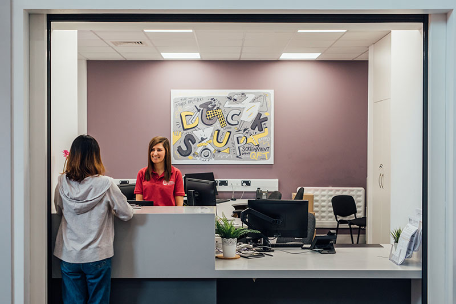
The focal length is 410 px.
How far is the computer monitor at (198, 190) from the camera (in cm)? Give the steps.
Edge pixels: (185, 189), (215, 189)
Physical span ≈ 30.4 cm
Span in the image = 215 - 185 = 30 px
Distance from the camera = focal length × physical span / span in the image = 410 × 30.4 / 30 = 415.5 cm
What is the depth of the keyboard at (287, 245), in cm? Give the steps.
Edge pixels: (270, 244), (303, 244)
Physical span ≈ 27.1 cm
Span in the image = 303 - 270 = 33 px
Distance from the camera = focal length × physical span / span in the image = 410 × 27.1 / 33 = 336.7 cm
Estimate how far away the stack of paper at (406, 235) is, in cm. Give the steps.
Edge pixels: (421, 211), (390, 260)
Physical span ≈ 40.0 cm
Span in the image = √((421 - 390)² + (260 - 211)²) = 58 px
Distance from the camera = focal length × physical span / span in the image = 410 × 40.0 / 58 = 282.8 cm
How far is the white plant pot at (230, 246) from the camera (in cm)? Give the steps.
Edge pixels: (229, 238), (229, 258)
Physical span ≈ 14.1 cm
Span in the image = 258 - 238 = 20 px
Distance from the camera = focal length × physical span / span in the image = 410 × 14.1 / 20 = 289.1 cm
